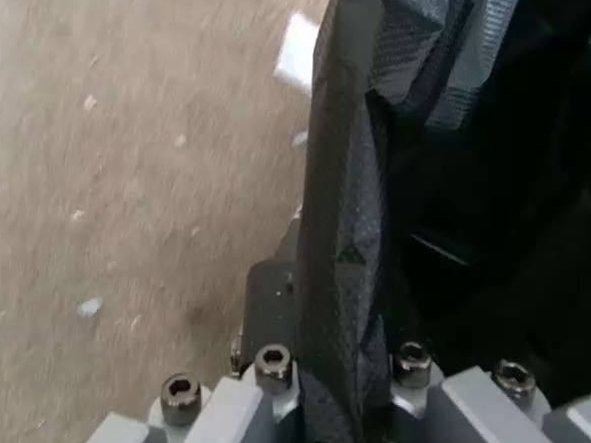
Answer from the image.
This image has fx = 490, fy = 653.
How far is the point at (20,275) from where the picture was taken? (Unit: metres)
0.306 m from the camera.
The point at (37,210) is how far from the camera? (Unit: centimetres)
Approximately 31.8 cm.
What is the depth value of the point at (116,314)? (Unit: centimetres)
The point at (116,314) sits about 32.2 cm away.
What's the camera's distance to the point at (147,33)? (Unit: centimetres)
It's about 37.4 cm away.
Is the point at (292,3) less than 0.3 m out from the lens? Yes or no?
no
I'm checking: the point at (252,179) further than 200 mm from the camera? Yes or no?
yes
